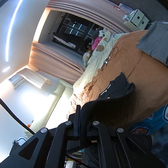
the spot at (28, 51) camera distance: 175.3 centimeters.
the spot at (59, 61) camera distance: 204.4 centimeters.
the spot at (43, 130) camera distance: 6.7 centimeters.
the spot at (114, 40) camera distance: 123.4 centimeters.
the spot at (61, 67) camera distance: 212.1 centimeters.
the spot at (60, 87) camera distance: 230.6 centimeters.
